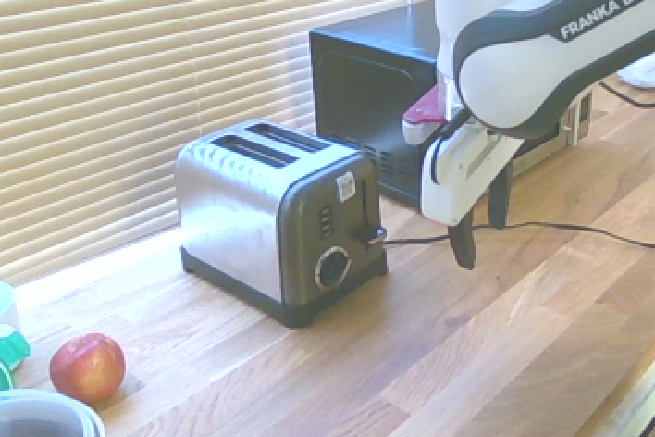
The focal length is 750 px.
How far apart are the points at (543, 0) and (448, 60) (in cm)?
13.0
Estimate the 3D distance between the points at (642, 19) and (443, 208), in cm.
27.4
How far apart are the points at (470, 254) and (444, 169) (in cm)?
14.6
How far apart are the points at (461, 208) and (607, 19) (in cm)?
26.7
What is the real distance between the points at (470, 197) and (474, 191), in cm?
0.8
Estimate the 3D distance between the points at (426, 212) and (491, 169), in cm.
9.0
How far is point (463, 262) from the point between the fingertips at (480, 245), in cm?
4.0
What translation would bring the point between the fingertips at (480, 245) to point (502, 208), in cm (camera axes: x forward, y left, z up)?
-0.2, -2.5, 4.1
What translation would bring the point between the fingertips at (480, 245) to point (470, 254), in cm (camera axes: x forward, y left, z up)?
-4.7, 1.3, -0.7
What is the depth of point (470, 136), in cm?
69.4
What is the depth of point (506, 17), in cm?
53.8
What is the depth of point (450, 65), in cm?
67.6
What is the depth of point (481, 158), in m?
0.726
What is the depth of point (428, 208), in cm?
70.0
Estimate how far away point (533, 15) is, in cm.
52.0
